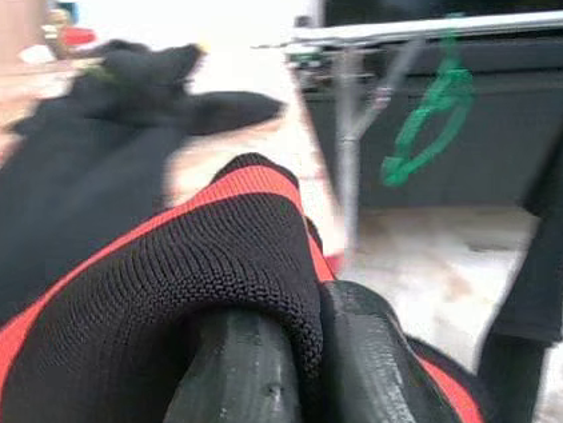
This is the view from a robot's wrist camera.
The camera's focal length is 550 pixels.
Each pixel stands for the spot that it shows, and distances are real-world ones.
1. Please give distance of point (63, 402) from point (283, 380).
1.7 inches
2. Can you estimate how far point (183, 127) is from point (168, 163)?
3.8 inches
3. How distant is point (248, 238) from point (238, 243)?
0.1 inches
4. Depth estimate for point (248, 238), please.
3.3 inches
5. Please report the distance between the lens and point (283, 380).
2.5 inches
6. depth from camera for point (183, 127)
21.8 inches
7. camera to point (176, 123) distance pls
21.8 inches
